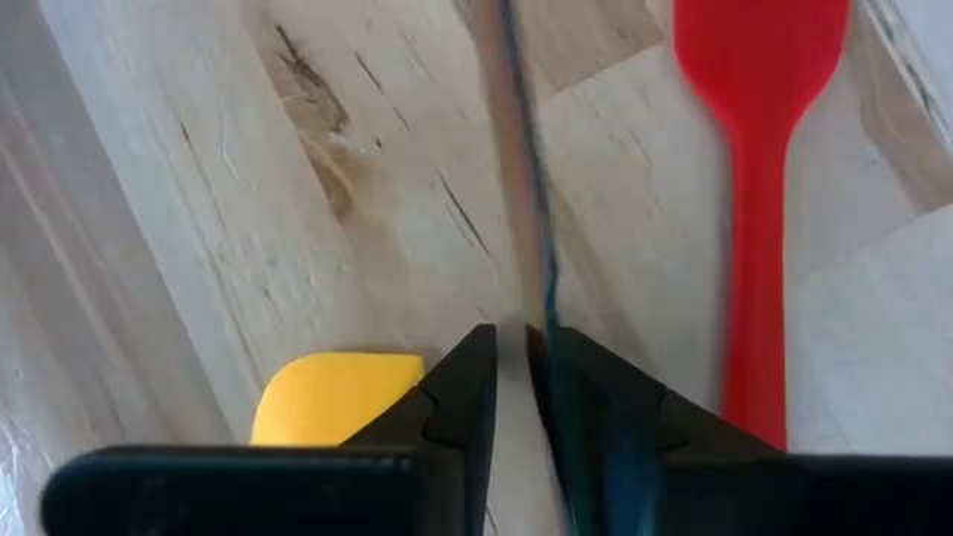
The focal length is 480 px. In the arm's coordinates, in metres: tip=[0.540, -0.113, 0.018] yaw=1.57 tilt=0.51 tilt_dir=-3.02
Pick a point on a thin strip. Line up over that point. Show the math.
Thin strip: at (524, 224)
Where the gripper would land: (524, 356)
Gap right in the image ≈ 0.000 m
Gap up in the image ≈ 0.028 m
Image right, in the arm's axes = (cos(yaw), sin(yaw)) = (cos(1.57), sin(1.57)) = (0.001, 1.000)
Image up, in the arm's axes = (-sin(yaw), cos(yaw)) = (-1.000, 0.001)
Move = gap right · image right + gap up · image up = 0.000 · (0.001, 1.000) + 0.028 · (-1.000, 0.001) = (-0.028, 0.000) m
New position = tip + move = (0.540, -0.113) + (-0.028, 0.000) = (0.512, -0.113) m
Length of the move = √((-0.028)² + 0.000²) = 0.028 m
Already lined up (within 0.02 m)? 0.028 ≥ 0.02, so no
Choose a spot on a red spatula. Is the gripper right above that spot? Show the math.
Red spatula: at (752, 90)
Where the gripper would land: (524, 356)
Gap right in the image ≈ 0.047 m
Gap up in the image ≈ 0.054 m
Image right, in the arm's axes = (cos(yaw), sin(yaw)) = (cos(1.57), sin(1.57)) = (0.001, 1.000)
Image up, in the arm's axes = (-sin(yaw), cos(yaw)) = (-1.000, 0.001)
Move = gap right · image right + gap up · image up = 0.047 · (0.001, 1.000) + 0.054 · (-1.000, 0.001) = (-0.054, 0.047) m
New position = tip + move = (0.540, -0.113) + (-0.054, 0.047) = (0.486, -0.066) m
Length of the move = √((-0.054)² + 0.047²) = 0.072 m
Lined up (within 0.02 m)? 0.072 ≥ 0.02, so no
